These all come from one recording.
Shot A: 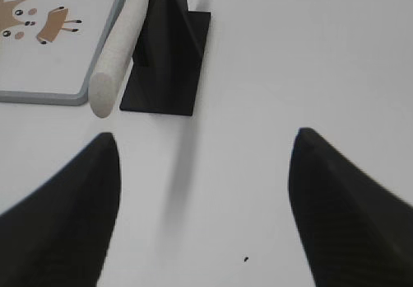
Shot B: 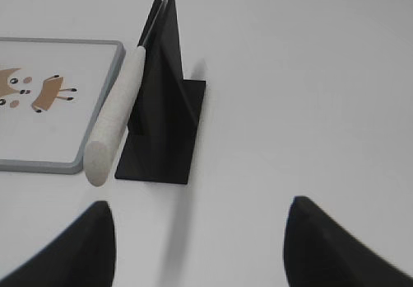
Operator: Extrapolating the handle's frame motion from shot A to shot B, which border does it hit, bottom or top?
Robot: bottom
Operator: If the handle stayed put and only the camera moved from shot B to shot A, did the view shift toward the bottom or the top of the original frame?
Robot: the bottom
